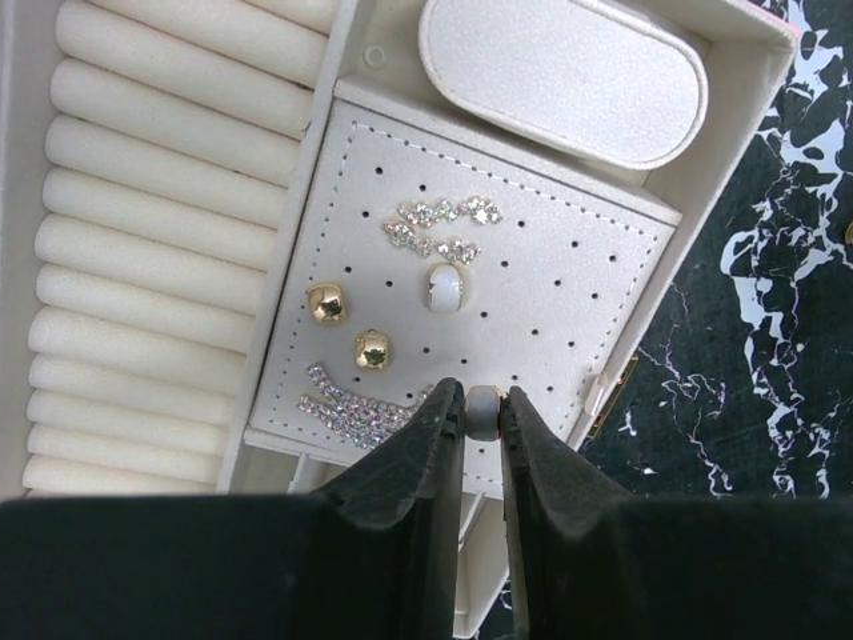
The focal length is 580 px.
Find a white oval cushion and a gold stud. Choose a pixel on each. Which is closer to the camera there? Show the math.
White oval cushion: at (565, 70), depth ≈ 13.3 cm
Gold stud: at (373, 347), depth ≈ 16.7 cm
Comparison: 13.3 < 16.7
Closer: white oval cushion
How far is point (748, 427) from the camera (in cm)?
30.1
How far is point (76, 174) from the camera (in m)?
0.148
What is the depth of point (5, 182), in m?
0.136
